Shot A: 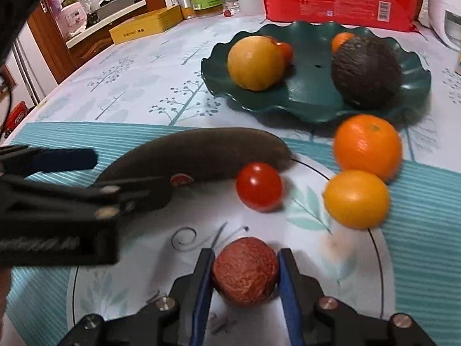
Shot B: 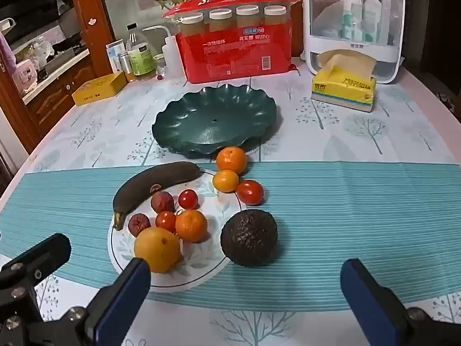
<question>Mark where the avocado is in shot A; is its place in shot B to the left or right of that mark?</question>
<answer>Left</answer>
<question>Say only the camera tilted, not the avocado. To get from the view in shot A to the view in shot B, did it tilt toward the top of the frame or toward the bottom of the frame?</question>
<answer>Toward the top of the frame</answer>
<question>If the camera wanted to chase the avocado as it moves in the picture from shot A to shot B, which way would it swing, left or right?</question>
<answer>Left</answer>
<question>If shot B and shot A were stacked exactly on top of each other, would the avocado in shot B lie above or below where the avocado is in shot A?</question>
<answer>Below</answer>
